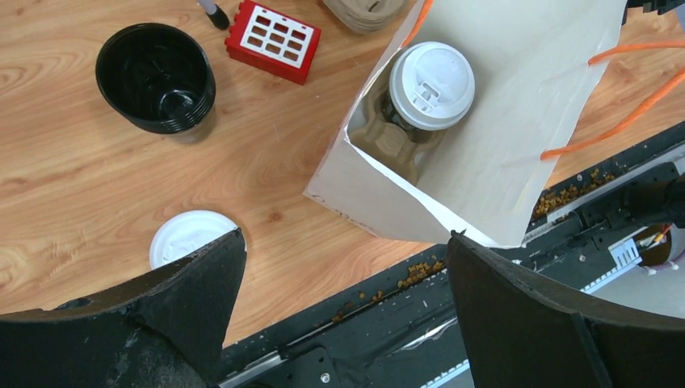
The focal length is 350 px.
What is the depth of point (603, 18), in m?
0.227
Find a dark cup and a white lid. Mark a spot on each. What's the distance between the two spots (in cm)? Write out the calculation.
Dark cup: at (153, 72), depth ≈ 34.3 cm
White lid: at (431, 76), depth ≈ 35.0 cm
Difference across the image ≈ 27.8 cm
Depth difference = 35.0 - 34.3 = 0.7 cm
Total distance = sqrt(difference across the image^2 + depth difference^2) = sqrt(27.8^2 + 0.7^2) = 27.8 cm
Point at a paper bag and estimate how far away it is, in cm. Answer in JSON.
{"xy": [529, 40], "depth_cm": 30.7}
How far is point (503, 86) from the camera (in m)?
0.328
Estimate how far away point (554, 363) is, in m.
0.072
